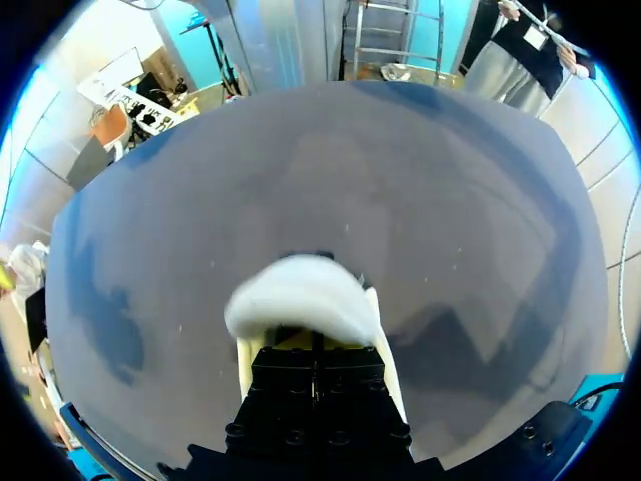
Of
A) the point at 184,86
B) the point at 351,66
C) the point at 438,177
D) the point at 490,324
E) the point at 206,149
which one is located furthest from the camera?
the point at 184,86

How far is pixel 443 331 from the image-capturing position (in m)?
0.15

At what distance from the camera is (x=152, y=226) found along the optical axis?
0.20 meters

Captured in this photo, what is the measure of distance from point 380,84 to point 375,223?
243 millimetres

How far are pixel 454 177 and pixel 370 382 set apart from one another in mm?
225

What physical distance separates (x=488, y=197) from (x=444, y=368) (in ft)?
0.64

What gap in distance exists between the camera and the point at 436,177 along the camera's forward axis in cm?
19.7

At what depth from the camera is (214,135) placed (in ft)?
0.77

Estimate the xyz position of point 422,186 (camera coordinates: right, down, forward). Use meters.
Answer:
(0.106, -0.060, 0.194)

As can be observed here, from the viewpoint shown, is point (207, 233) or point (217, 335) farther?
point (207, 233)

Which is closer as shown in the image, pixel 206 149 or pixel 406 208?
pixel 406 208

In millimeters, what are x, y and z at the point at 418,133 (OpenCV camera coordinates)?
(123, -138, 216)

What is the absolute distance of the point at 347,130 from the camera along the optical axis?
22.0 centimetres

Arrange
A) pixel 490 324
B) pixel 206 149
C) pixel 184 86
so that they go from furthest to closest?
pixel 184 86, pixel 206 149, pixel 490 324

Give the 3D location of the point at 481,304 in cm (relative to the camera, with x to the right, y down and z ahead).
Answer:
(15.8, 5.7, 15.7)

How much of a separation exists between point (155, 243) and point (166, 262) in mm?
34

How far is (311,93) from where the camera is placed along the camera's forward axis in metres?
0.25

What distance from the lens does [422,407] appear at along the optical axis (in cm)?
13.4

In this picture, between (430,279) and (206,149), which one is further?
(206,149)

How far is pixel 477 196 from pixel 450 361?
17.8cm

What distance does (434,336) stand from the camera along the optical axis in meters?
0.15

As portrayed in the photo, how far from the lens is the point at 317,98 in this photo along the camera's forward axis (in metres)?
0.24

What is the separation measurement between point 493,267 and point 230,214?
0.28 meters
